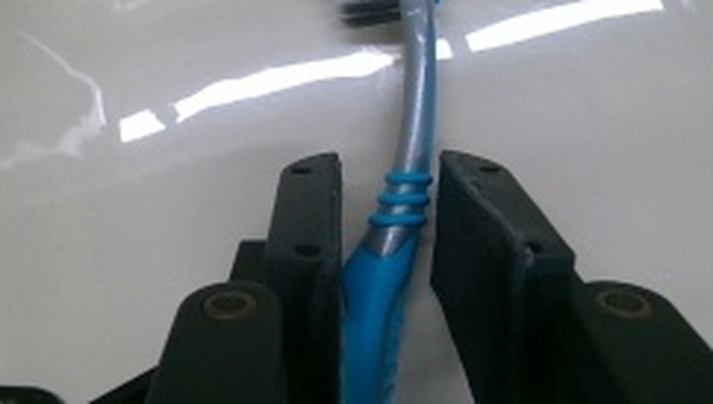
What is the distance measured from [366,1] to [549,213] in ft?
0.17

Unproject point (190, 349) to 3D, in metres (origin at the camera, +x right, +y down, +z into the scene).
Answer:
(-0.016, 0.014, 0.062)

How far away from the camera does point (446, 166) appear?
0.309 feet

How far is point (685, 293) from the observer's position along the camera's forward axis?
11.0 cm

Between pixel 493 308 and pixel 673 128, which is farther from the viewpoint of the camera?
pixel 673 128

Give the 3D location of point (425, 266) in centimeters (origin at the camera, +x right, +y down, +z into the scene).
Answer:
(1.1, 1.1, 10.6)

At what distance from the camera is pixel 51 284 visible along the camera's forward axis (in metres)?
0.12

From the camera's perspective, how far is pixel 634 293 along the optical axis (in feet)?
0.24

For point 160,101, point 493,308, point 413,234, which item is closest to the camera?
point 493,308

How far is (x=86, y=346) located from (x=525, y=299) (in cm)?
8.3

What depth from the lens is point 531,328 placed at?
7.4cm

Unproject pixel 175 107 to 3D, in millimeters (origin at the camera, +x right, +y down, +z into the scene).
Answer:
(-34, -18, 120)

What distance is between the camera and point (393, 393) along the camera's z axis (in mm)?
109

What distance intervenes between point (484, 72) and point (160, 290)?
71mm

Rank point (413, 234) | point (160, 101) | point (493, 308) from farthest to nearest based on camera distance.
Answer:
point (160, 101) → point (413, 234) → point (493, 308)

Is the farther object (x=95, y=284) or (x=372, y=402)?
(x=95, y=284)

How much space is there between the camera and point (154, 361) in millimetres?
115

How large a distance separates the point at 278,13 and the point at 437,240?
54 millimetres

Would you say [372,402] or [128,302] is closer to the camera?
[372,402]

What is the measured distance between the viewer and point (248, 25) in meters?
0.12

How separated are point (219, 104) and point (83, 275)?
0.04m

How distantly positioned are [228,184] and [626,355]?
77 millimetres

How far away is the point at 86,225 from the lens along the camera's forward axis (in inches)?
4.68
